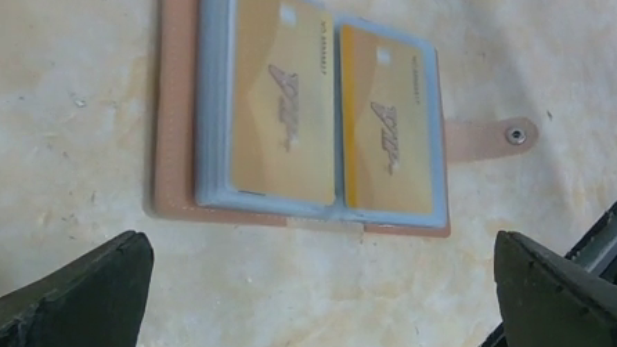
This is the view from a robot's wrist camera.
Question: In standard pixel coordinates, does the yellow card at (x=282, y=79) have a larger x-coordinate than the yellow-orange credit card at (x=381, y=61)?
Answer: No

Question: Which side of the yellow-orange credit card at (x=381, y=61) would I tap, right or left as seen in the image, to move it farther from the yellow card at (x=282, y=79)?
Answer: Left

